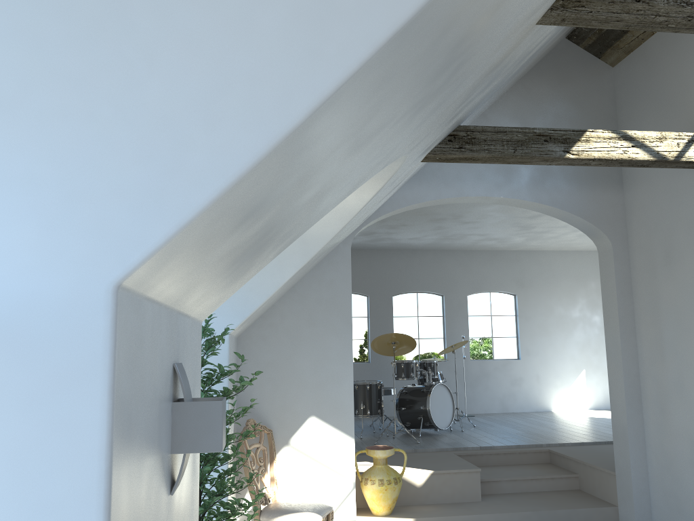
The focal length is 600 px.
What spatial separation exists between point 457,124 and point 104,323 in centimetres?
368

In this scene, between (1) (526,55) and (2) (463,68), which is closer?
(2) (463,68)

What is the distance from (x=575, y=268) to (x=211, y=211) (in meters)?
11.2

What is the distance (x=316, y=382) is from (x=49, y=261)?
4.47 m

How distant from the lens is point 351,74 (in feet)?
3.28

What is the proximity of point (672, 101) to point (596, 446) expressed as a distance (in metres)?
4.15

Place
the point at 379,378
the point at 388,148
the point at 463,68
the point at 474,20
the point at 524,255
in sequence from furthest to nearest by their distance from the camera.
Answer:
1. the point at 524,255
2. the point at 379,378
3. the point at 388,148
4. the point at 463,68
5. the point at 474,20

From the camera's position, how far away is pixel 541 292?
1115cm

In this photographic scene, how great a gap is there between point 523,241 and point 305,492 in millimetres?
6577

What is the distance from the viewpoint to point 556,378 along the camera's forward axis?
11.0 m

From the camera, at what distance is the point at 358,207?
390 cm

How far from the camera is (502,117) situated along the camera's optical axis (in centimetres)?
589

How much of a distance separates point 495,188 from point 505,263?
221 inches

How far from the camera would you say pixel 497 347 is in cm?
1100

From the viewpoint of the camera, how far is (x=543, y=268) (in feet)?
36.8

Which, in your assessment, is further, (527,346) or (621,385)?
(527,346)

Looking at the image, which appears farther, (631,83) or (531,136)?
(631,83)

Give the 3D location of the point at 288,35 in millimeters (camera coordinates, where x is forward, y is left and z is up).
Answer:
(970, 95, 363)

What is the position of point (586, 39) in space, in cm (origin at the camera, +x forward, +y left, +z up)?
(599, -239, 220)

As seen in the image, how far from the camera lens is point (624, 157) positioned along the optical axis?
4.60 metres

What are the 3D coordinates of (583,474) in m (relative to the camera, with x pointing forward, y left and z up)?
(6.39, -2.51, -2.27)

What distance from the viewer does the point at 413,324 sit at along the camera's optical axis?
1084 cm

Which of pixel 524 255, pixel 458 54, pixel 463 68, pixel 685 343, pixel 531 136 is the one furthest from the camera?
pixel 524 255
